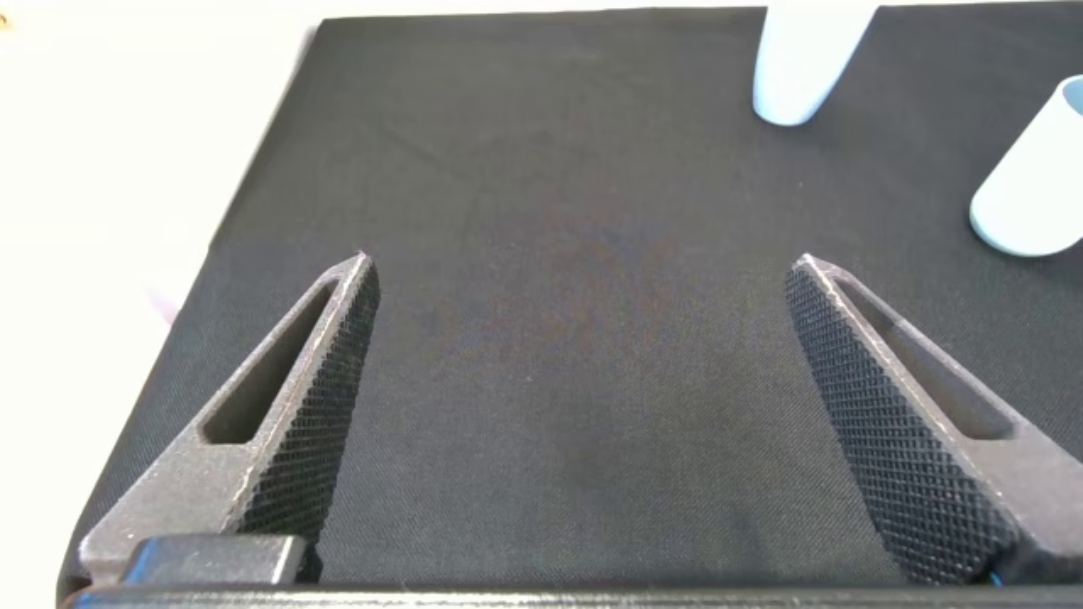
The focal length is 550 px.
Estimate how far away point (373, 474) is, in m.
0.305
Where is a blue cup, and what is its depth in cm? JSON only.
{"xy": [809, 61], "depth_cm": 41.9}
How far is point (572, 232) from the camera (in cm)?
42.1
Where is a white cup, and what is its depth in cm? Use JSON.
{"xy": [1034, 178], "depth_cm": 34.5}
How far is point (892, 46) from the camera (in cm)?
57.1
